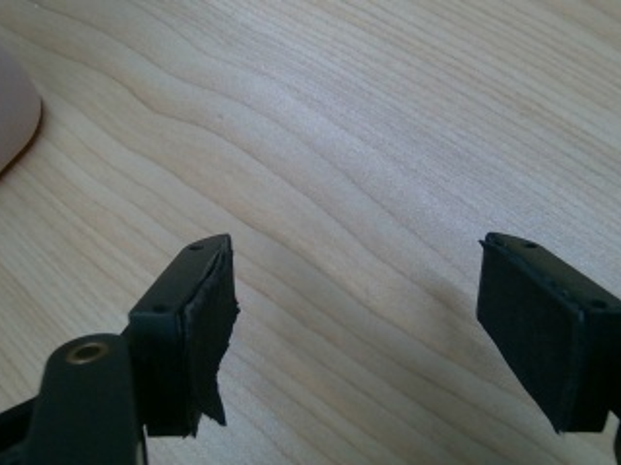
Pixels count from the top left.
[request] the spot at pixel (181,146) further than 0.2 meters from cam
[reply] nope
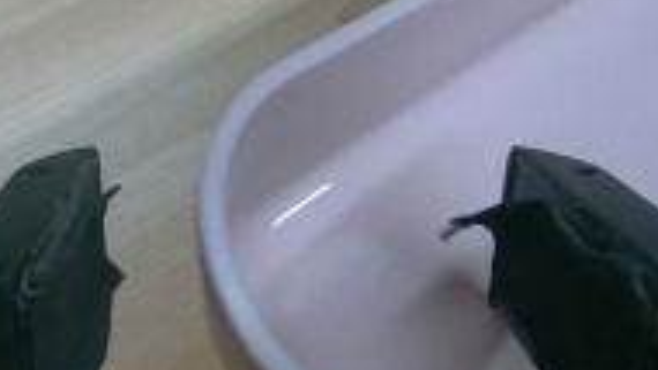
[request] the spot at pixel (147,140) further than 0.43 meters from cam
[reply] nope
